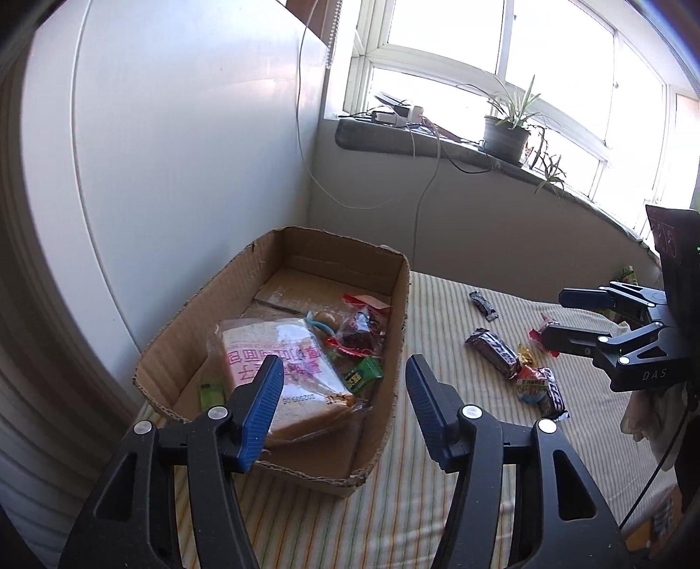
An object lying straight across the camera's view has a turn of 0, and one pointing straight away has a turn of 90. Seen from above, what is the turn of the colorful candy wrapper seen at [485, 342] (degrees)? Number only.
53
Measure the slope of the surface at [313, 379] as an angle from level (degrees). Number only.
16
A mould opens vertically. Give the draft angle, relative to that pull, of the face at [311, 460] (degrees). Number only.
87
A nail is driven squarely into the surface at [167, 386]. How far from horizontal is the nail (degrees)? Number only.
6
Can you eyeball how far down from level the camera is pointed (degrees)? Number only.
36
